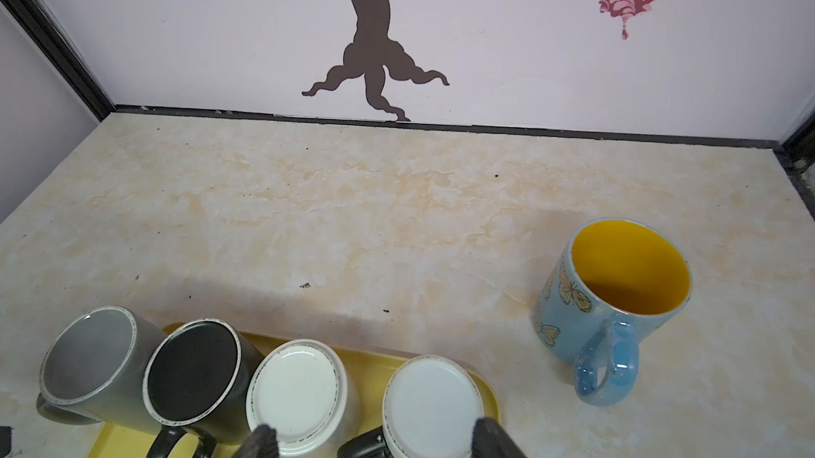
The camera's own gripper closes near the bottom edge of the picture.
How far must the fingertips go to be at the black mug seen at <202, 365>?
9.1 inches

How far must I translate sideways so my jaws align with the blue butterfly mug seen at <617, 287>?
Right by 9.3 inches

Compute the lateral displacement of the grey ceramic mug seen at <97, 359> from the center of the fingertips.
Left by 8.5 inches

The white mug seen at <304, 397> sits on which side of the fingers, left or right?
Left

